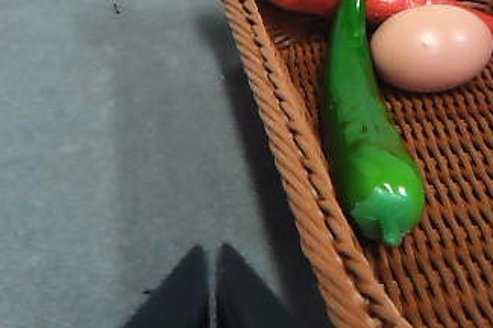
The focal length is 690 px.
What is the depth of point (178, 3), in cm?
48.7
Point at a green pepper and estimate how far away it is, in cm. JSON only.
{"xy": [378, 181], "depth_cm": 25.0}
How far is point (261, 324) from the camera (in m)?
0.091
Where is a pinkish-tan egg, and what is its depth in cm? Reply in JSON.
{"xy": [433, 47], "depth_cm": 33.5}
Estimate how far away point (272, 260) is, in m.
0.284
